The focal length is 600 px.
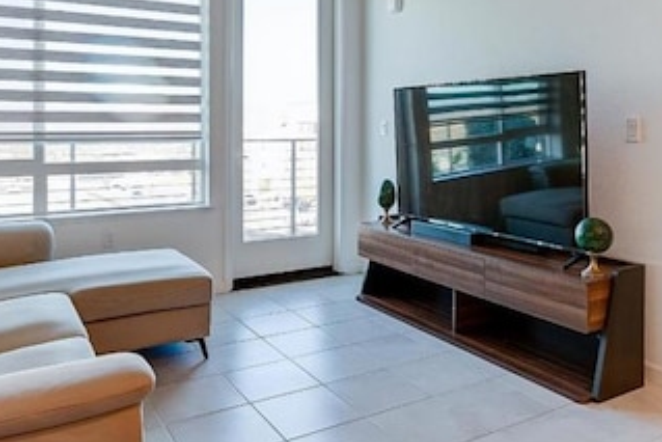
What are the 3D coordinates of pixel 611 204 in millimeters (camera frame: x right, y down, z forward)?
(1316, -86, 2779)

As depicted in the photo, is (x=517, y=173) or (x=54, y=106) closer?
(x=517, y=173)

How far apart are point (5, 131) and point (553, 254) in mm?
3060

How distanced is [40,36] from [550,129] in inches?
114

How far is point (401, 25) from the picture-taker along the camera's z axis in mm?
4008

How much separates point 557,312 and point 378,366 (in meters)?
0.85

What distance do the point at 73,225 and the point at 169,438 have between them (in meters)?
1.87

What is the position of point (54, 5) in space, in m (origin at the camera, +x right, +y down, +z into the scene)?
(-1.63, -1.29, 3.48)

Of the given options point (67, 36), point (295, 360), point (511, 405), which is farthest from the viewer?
point (67, 36)

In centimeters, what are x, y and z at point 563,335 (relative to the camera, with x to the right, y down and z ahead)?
(113, 54, 297)

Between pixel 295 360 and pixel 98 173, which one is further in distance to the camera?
pixel 98 173

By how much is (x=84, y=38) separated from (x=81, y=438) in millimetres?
2891

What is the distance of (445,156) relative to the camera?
3.30m

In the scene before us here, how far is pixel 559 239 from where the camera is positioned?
2712mm

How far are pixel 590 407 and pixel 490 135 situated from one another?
128cm

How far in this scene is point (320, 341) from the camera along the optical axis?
323 cm

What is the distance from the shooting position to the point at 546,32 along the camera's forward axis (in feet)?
9.73

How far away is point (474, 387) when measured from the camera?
8.78 ft

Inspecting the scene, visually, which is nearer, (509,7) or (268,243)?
(509,7)

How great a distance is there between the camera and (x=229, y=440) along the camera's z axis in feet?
7.43

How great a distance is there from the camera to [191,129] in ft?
13.1

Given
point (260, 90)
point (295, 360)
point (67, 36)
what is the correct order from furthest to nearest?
point (260, 90) > point (67, 36) > point (295, 360)

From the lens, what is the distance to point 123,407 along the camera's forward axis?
4.61 ft
